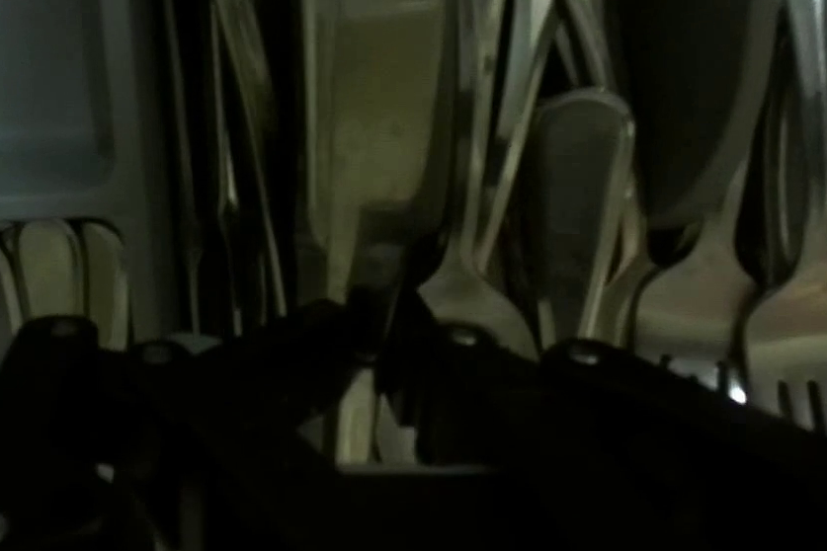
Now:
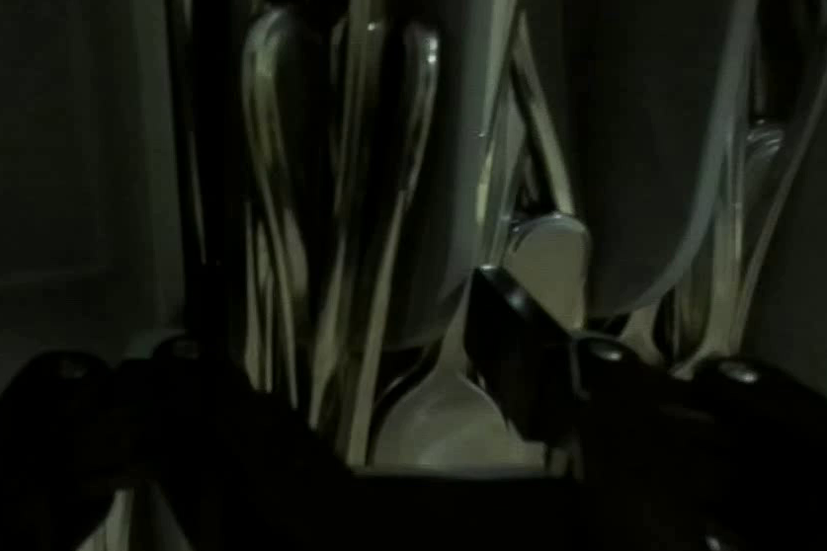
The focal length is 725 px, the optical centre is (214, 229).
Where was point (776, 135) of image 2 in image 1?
out of view
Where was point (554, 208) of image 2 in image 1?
[592, 85]
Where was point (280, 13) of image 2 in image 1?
out of view
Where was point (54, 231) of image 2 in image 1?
[62, 93]
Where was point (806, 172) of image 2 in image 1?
out of view
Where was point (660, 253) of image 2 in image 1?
[714, 126]
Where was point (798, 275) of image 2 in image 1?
out of view
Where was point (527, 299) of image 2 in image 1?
on the gripper
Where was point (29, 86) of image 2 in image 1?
out of view
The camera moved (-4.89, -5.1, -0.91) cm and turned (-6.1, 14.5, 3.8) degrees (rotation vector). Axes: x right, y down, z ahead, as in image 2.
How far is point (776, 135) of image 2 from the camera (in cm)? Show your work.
In image 1: out of view, so can't triangulate
Depth ≈ 19.7 cm
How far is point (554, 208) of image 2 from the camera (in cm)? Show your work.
In image 1: (592, 85)
Lens distortion: small
Corrected for the turn = (592, 85) rotated by (6.1, -14.5, -3.8) degrees = (377, 2)
Parallax in y = 2 - 208 = -206 px
Pixels from centre = 2 - 229 = -227 px
Depth = (focal length · move down - pixels from centre · move ahead) / parallax = (725 · (-5.1) - (-227) · (-0.91)) / (-206) = (-3697.5 - 206.57) / (-206) = -3904.07 / (-206) = 19.0 cm
